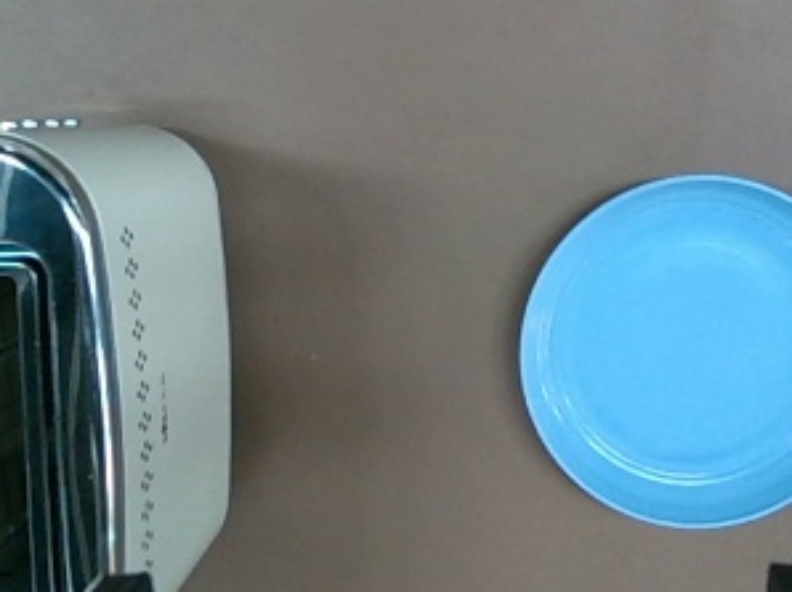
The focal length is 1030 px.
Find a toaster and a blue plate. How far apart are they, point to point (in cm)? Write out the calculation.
Toaster: pixel (43, 256), depth ~ 39.1 cm
Blue plate: pixel (700, 335), depth ~ 57.9 cm
Offset across the image ~ 28.6 cm
Depth offset = 57.9 - 39.1 = 18.8 cm
Straight-line distance = sqrt(offset across the image**2 + depth offset**2) = sqrt(28.6**2 + 18.8**2) = 34.2 cm
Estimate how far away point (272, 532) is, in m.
0.591
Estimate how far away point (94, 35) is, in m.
0.560
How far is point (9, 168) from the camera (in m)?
0.387
